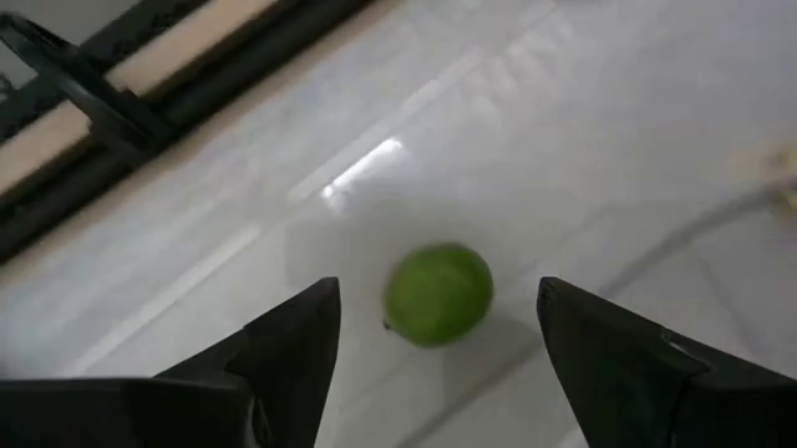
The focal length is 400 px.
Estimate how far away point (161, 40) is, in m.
0.193
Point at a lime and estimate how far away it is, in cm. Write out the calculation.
Location: (437, 295)
Opposite edges: (382, 294), (492, 294)
Size in the image = 492 - 382 = 110 px
Real size: about 5.1 cm
Distance = focal length * real size / size in the image = 400 * 5.1 / 110 = 18.5 cm
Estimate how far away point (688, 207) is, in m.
0.224
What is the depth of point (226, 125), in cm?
20.2
